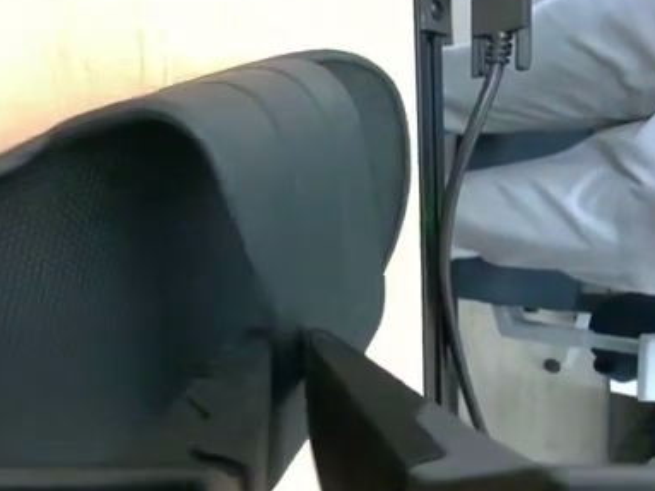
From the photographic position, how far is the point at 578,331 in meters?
1.30

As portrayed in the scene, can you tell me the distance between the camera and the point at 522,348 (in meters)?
2.56

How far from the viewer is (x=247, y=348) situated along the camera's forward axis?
0.09 m

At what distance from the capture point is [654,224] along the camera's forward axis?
25.23 inches

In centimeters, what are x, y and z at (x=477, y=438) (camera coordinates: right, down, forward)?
(1.7, 2.3, 6.7)

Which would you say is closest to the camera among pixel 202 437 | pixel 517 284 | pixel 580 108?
pixel 202 437

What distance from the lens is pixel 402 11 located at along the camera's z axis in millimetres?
247

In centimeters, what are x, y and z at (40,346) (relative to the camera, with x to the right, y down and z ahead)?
(-6.2, 2.2, 11.2)

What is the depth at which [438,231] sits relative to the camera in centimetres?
27.2

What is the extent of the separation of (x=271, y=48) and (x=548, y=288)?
1027 millimetres

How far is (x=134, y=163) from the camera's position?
12.4cm

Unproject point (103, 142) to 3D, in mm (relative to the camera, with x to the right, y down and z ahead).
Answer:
(-51, -23, 120)

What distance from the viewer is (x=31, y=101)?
12.8cm

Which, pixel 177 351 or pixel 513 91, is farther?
pixel 513 91

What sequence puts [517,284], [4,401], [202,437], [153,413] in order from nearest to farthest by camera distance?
1. [202,437]
2. [4,401]
3. [153,413]
4. [517,284]

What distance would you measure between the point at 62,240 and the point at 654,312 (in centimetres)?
124.9

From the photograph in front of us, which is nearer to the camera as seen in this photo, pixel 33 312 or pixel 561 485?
pixel 561 485

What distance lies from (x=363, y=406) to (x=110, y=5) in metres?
0.13

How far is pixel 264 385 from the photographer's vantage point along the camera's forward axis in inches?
3.08

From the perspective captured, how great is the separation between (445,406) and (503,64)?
0.536ft

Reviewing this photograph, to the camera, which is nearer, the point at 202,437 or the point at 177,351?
the point at 202,437

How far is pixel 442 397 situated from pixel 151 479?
269mm

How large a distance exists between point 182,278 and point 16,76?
0.06 m
